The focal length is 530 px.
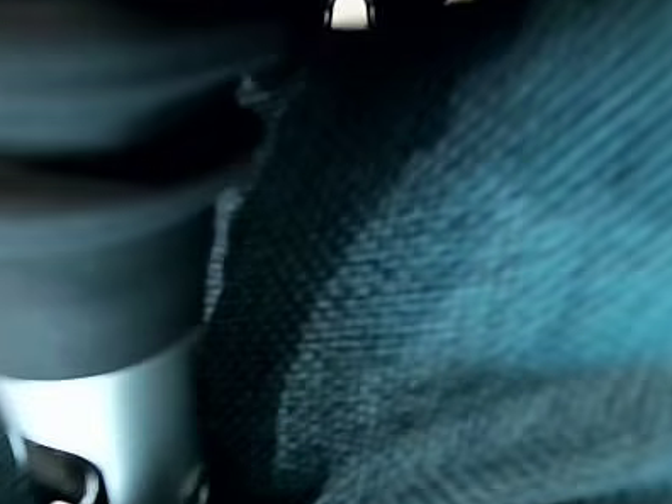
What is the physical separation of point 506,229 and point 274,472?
0.053 metres

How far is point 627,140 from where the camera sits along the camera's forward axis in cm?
8.3

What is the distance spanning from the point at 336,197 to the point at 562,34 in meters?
0.041

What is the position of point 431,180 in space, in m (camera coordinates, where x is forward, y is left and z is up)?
(0.089, -0.015, 0.011)

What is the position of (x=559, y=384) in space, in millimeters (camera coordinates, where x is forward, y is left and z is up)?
(90, -36, -22)

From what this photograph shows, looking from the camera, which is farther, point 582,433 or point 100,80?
point 582,433

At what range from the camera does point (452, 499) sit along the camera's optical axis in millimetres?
84

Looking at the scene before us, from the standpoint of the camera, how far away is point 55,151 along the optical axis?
2.31 inches

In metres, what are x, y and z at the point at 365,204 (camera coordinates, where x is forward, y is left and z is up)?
(0.090, -0.005, 0.008)

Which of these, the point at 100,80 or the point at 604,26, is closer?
the point at 100,80

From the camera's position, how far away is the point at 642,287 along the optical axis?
8.8 cm

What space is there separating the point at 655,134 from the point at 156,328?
77 mm

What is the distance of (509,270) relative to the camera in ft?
0.291

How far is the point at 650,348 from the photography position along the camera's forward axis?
89 mm

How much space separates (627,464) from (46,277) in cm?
9.0

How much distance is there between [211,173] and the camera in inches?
2.67

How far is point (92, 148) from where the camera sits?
0.059m

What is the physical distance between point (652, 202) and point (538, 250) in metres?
0.017

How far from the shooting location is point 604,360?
0.294ft
